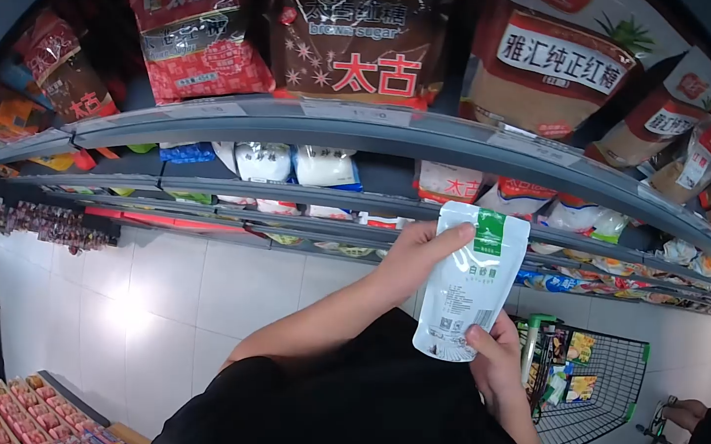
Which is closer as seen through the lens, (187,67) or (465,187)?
(187,67)

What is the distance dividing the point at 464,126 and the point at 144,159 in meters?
0.698

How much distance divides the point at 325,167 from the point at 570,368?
133.8 centimetres

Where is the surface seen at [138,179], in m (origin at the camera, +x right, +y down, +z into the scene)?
(-0.509, -0.117, 0.577)

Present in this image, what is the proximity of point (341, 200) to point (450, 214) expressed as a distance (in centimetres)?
26.7

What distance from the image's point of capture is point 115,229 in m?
1.616

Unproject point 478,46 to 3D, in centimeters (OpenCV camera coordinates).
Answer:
(9.2, -13.4, 18.5)

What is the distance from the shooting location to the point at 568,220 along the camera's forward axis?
1.574ft

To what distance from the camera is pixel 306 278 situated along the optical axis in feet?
5.227

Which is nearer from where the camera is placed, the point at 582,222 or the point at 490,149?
the point at 490,149

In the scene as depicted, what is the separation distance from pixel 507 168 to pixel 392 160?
0.249m

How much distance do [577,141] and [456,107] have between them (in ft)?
0.505

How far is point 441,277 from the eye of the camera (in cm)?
32.2

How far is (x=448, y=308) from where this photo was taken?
1.047 feet

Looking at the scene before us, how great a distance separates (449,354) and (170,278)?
1.811 metres

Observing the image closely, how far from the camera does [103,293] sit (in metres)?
1.532

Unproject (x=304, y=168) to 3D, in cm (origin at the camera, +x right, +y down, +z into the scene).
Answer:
(-8.9, -9.6, 52.7)

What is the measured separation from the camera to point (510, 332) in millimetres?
338

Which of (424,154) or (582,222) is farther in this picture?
(582,222)

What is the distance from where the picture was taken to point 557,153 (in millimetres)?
249

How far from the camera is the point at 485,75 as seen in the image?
207 millimetres
